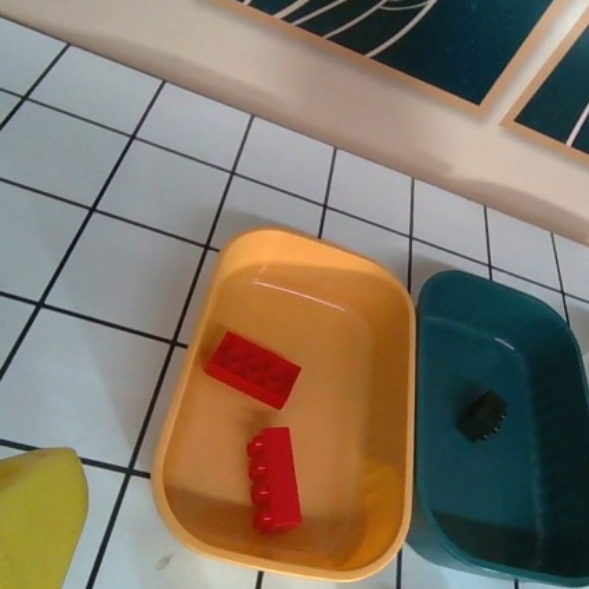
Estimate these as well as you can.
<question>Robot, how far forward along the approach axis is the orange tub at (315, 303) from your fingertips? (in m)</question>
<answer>Around 0.356 m.</answer>
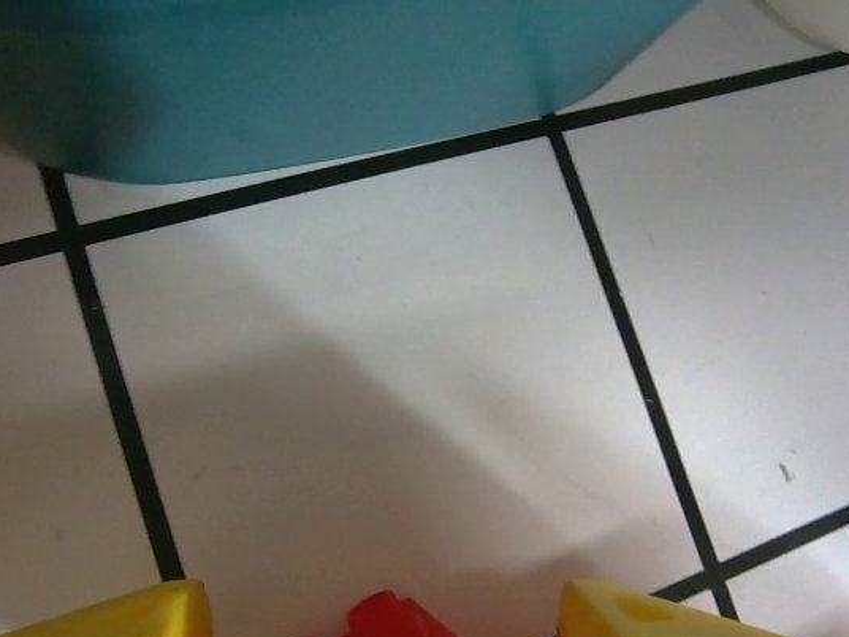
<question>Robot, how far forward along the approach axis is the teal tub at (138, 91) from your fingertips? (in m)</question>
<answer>Around 0.013 m.</answer>
